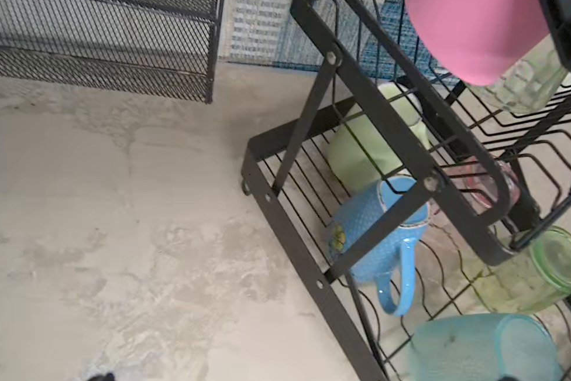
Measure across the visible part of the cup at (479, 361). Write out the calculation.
Real size: about 12.5 cm
Endpoints: (415, 372), (556, 349)
Size in the image = sqrt((556 - 415)^2 + (372 - 349)^2) = 143 px
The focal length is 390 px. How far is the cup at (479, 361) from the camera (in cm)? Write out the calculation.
Distance = focal length * real size / size in the image = 390 * 12.5 / 143 = 34.1 cm
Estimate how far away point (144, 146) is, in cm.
45.2
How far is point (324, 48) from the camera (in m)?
0.25
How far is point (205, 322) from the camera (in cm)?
38.0
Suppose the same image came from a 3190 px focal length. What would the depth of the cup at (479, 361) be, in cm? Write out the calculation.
Distance = focal length * real size / size in the image = 3190 * 12.5 / 143 = 278.8 cm
